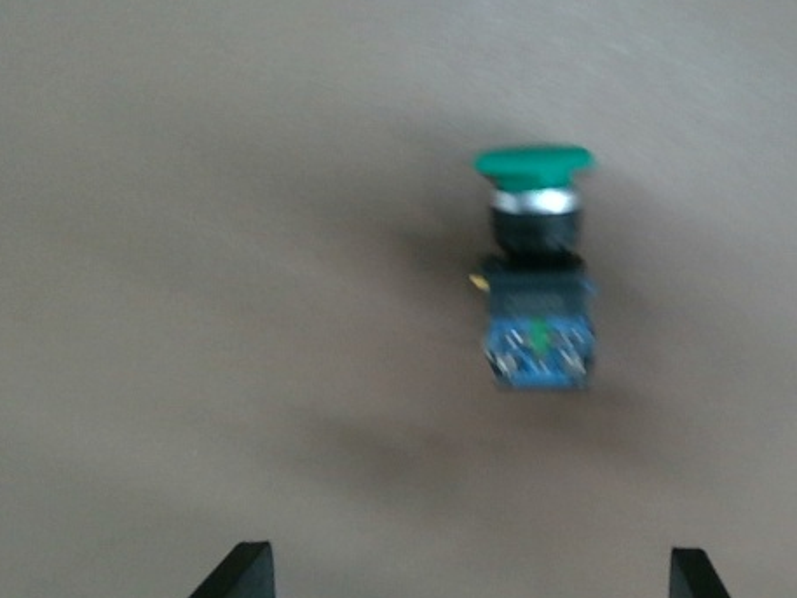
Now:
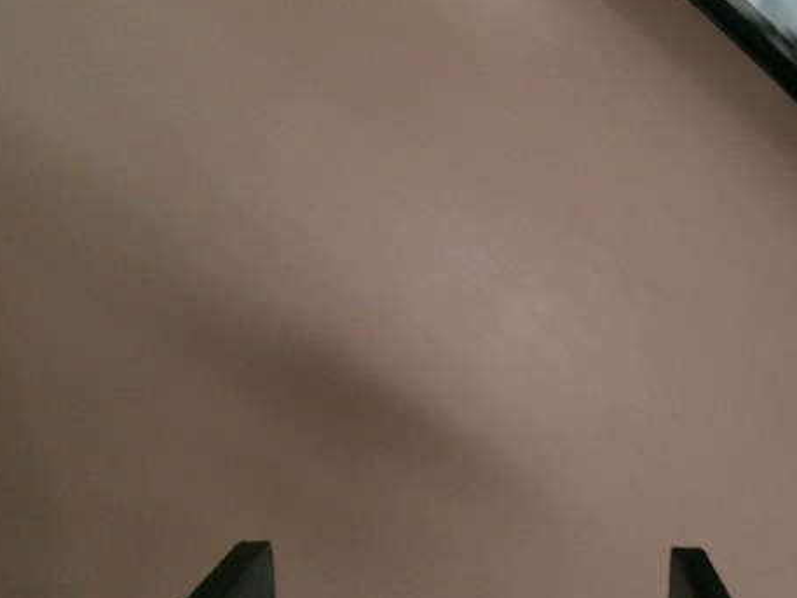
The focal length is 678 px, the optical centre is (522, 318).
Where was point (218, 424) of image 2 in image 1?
[4, 165]
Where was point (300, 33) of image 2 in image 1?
out of view
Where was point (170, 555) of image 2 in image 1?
[22, 394]
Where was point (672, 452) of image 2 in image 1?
out of view
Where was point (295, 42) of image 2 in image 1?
out of view
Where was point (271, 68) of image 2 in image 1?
out of view
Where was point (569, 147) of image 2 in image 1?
out of view
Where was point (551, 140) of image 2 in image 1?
out of view
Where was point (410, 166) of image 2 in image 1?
out of view
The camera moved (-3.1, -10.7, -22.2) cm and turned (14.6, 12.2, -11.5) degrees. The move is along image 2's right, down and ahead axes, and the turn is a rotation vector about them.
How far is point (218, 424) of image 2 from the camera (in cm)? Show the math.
Same point in image 1: (4, 165)
Lens distortion: small
With the camera's turn undone = (4, 165) rotated by (-14.6, -12.2, 11.5) degrees = (-202, 196)
Disparity in x = -202 - 218 = -420 px
Pixels from centre = -202 - 522 = -724 px
Depth = (focal length * move right - pixels from centre * move ahead) / disparity = (678 * (-3.1) - (-724) * (-22.2)) / (-420) = (-2101.8 - 16072.8) / (-420) = -18174.6 / (-420) = 43.3 cm
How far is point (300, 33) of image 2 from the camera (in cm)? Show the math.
Same point in image 1: out of view, so can't triangulate
Estimated depth ≈ 43.0 cm
